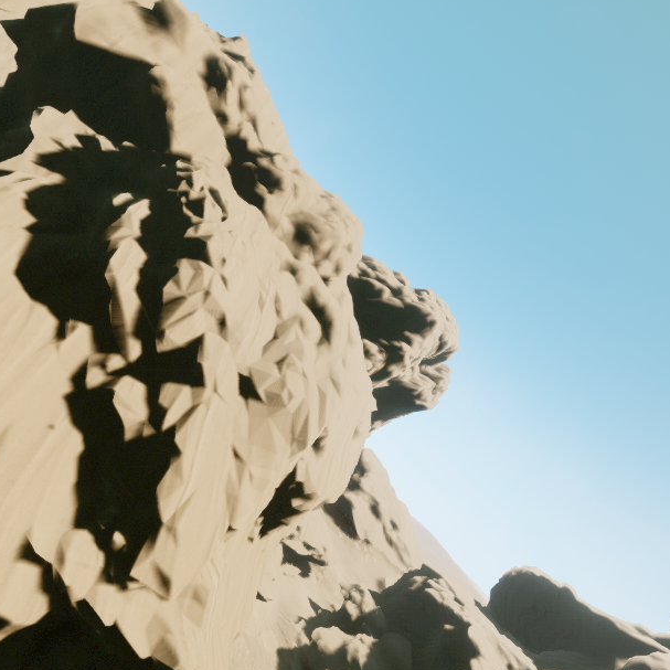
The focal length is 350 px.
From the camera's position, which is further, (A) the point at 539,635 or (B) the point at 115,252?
(A) the point at 539,635

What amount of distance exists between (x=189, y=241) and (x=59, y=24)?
19.1 metres

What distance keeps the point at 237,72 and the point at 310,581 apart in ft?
248

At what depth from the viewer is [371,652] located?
1694 inches

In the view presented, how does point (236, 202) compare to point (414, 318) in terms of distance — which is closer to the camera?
point (236, 202)

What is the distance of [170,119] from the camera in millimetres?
22214

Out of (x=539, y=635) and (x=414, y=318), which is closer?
(x=414, y=318)

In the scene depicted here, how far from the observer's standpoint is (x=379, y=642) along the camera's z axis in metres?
45.4

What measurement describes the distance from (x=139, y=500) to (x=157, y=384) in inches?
171

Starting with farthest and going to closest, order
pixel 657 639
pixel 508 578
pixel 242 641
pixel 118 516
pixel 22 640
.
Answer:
pixel 508 578
pixel 657 639
pixel 242 641
pixel 118 516
pixel 22 640

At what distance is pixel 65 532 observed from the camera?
1081cm

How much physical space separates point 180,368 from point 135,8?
26.8 meters

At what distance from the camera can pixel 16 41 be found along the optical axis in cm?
2144

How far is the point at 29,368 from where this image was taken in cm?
1206

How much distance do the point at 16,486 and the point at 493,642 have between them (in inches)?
2177

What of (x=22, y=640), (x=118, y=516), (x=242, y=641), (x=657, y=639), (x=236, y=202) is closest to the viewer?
(x=22, y=640)

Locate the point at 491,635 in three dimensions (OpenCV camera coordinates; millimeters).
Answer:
(19714, 37655, 43550)

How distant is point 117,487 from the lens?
12.4 metres

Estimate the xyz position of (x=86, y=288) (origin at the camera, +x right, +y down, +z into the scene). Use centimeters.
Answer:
(-999, -186, 1448)

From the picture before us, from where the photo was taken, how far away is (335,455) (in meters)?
22.8

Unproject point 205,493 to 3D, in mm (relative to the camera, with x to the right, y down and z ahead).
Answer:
(-4856, 6011, 13404)

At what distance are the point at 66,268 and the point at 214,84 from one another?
72.8ft

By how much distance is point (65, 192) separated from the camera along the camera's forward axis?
16.6 meters
